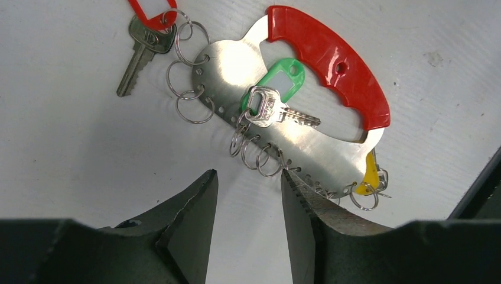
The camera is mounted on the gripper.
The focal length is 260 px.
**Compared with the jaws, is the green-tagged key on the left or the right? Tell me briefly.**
The green-tagged key lies to the gripper's right.

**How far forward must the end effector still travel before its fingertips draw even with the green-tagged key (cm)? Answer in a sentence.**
The remaining forward travel before the fingers are even with the green-tagged key is 5.7 cm.

